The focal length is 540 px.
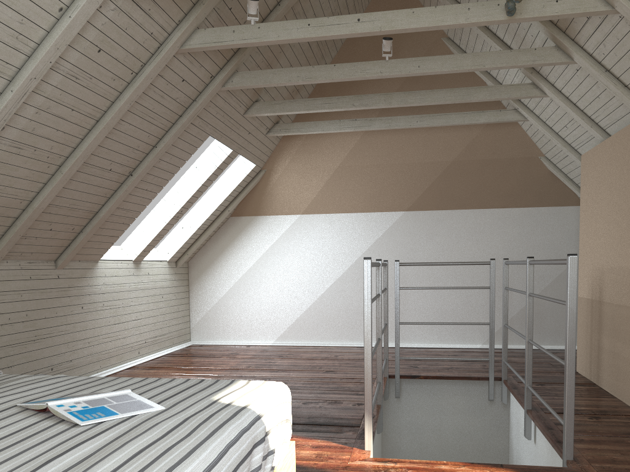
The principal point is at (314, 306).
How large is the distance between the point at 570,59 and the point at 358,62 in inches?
45.2

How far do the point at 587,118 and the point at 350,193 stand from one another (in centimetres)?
216

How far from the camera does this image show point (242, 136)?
4.16 metres

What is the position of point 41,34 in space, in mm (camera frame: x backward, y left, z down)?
(-2062, 1042, -1038)

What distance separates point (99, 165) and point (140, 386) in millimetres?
1926

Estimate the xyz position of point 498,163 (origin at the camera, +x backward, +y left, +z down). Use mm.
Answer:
(-4685, -1585, -1235)

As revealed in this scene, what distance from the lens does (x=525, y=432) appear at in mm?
2942

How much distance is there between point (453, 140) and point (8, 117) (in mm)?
3470

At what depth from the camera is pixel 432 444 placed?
421cm

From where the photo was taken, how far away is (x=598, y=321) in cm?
347

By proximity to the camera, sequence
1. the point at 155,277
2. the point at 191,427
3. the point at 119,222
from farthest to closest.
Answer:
the point at 155,277 → the point at 119,222 → the point at 191,427

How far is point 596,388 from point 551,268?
1785 mm

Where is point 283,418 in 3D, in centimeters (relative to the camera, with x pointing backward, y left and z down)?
(-148, 9, 31)

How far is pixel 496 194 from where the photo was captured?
4.88 meters

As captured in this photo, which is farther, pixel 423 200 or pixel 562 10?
pixel 423 200

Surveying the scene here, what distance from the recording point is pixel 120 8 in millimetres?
2260

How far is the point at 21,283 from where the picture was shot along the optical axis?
10.4 feet

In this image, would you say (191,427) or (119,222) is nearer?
(191,427)

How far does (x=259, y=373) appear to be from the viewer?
13.2ft

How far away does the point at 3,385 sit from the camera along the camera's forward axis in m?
1.51

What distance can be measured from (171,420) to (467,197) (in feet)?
14.1

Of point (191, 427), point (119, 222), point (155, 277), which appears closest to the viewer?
point (191, 427)

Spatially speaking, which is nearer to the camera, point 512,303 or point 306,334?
point 512,303
